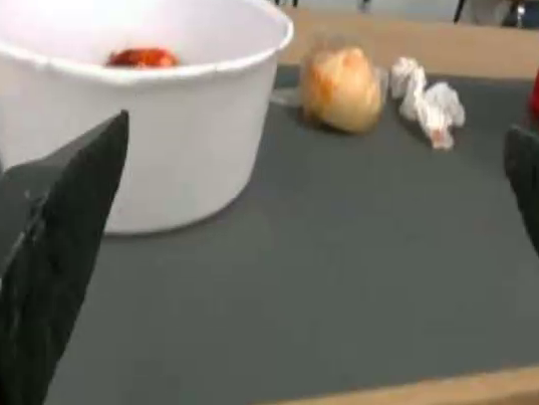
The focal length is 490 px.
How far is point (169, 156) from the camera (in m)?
0.310
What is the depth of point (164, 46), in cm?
46.5
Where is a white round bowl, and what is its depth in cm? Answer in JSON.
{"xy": [44, 24], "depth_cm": 41.5}
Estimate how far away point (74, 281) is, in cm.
10.0
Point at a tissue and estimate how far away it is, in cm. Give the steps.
Pixel: (436, 108)
Edge pixels: (408, 119), (445, 82)
Apparent size = √((445 - 408)² + (119 - 82)²) = 52 px
Actual size ≈ 5.7 cm
Distance from the camera = focal length × actual size / apparent size = 490 × 5.7 / 52 = 53.7 cm
